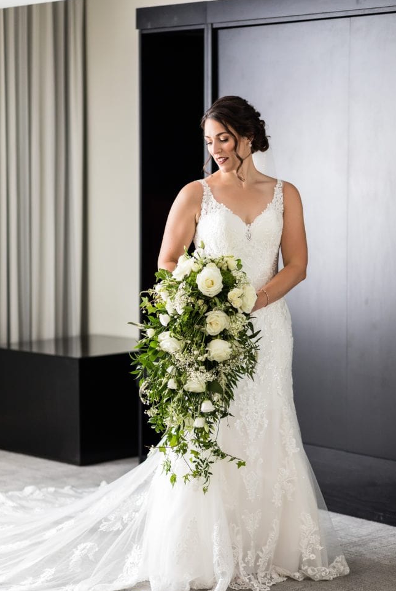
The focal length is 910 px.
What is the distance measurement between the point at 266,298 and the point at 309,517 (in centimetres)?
88

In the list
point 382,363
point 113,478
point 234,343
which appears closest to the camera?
point 234,343

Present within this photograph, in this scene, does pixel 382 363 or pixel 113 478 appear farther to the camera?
pixel 113 478

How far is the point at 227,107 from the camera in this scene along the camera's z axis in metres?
3.64

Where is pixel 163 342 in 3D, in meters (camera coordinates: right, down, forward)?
(-0.12, 0.17, 3.24)

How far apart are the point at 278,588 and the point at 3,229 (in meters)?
3.59

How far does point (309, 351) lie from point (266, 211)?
1.22 meters

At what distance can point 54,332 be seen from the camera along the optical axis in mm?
6541

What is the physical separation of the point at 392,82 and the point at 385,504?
2039 millimetres

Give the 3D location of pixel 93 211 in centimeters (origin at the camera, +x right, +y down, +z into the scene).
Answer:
(-76, -61, 663)

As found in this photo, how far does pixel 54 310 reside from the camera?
6538 millimetres

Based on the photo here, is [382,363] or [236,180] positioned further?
[382,363]

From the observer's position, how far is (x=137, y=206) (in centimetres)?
634

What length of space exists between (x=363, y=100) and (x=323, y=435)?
171 cm

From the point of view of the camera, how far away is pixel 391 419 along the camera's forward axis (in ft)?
14.5

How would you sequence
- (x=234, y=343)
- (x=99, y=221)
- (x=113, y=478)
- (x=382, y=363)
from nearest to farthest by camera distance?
(x=234, y=343)
(x=382, y=363)
(x=113, y=478)
(x=99, y=221)

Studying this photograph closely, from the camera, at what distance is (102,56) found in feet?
21.1

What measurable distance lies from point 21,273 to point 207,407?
11.3 ft

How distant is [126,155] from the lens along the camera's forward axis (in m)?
6.39

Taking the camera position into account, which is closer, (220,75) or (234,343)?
(234,343)

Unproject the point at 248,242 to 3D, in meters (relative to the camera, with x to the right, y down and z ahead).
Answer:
(0.21, -0.22, 3.73)

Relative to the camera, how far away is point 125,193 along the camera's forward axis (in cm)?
643

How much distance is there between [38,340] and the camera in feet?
20.8
